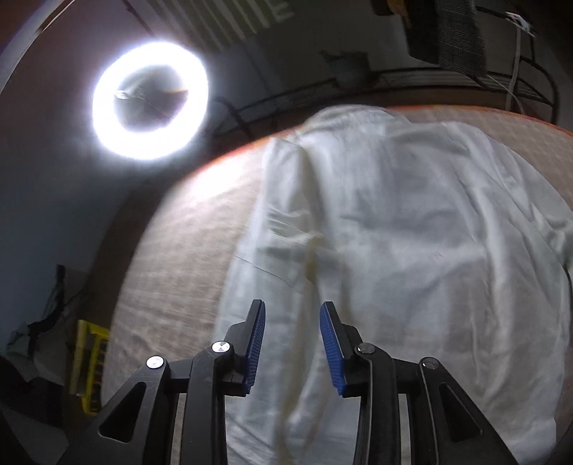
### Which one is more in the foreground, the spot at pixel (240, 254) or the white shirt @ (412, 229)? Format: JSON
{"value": "white shirt @ (412, 229)"}

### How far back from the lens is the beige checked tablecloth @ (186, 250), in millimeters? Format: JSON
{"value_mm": 343}

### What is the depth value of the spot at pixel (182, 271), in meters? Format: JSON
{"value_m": 0.319}

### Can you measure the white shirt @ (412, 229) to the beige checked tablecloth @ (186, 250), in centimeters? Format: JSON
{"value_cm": 32.9}

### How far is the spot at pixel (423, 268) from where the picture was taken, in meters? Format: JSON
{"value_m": 0.143}

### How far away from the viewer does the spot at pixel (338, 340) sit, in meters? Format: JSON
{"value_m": 0.079}

